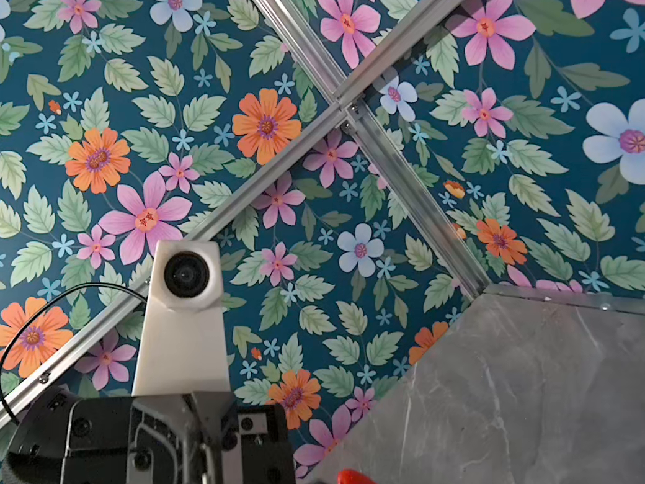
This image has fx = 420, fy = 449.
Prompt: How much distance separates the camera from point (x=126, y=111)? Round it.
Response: 0.65 metres, roughly.

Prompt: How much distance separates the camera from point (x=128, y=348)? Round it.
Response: 0.65 metres, roughly.

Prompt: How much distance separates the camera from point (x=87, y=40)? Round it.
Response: 0.64 metres, roughly.

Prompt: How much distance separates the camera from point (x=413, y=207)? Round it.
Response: 0.79 metres, roughly.

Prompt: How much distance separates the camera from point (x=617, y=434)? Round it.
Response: 0.43 metres, roughly.

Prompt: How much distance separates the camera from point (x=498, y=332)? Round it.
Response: 0.66 metres, roughly.

